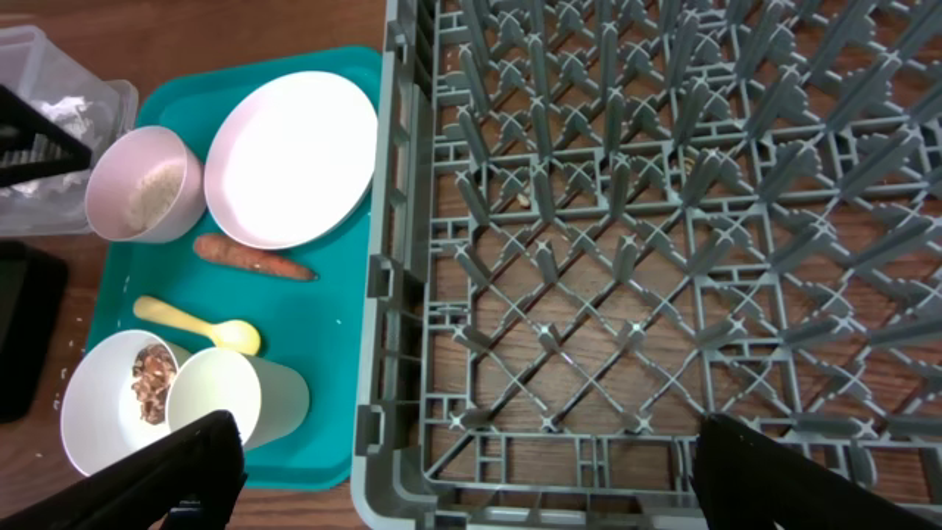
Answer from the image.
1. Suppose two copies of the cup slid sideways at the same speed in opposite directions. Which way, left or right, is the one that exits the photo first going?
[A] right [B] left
B
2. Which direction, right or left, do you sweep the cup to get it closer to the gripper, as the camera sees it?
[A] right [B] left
A
